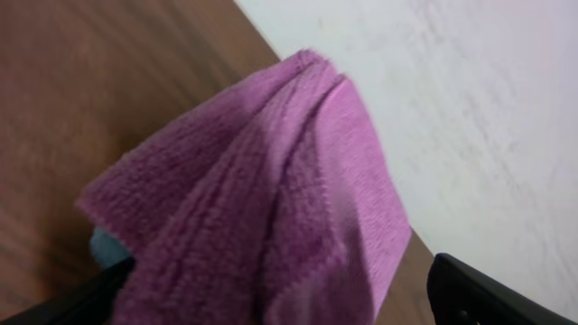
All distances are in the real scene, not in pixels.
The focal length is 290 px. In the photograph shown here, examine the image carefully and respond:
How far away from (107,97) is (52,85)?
0.094ft

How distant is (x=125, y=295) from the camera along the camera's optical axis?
0.075 meters

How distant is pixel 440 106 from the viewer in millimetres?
369

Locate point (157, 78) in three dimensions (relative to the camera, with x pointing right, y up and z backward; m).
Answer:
(-0.102, 0.064, -0.221)

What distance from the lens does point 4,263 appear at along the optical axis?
135 mm

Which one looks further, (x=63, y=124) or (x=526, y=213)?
(x=526, y=213)

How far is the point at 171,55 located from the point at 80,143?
0.104 meters

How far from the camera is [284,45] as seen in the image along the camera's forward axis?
0.364 meters

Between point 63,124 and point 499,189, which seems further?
point 499,189

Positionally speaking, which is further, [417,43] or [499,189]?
[499,189]

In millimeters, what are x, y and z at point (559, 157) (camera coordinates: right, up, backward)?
(330, 7, -358)

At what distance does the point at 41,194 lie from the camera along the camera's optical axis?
0.152m

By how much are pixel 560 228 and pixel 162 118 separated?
1.753 feet

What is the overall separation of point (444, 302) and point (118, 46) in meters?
0.242

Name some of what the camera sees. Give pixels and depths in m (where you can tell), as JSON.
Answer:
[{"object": "white wall", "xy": [470, 100], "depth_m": 0.353}, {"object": "purple cloth", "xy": [272, 199]}]

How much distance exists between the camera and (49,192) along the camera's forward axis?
0.506ft

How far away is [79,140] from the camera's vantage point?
0.563ft

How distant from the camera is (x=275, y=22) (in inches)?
13.93
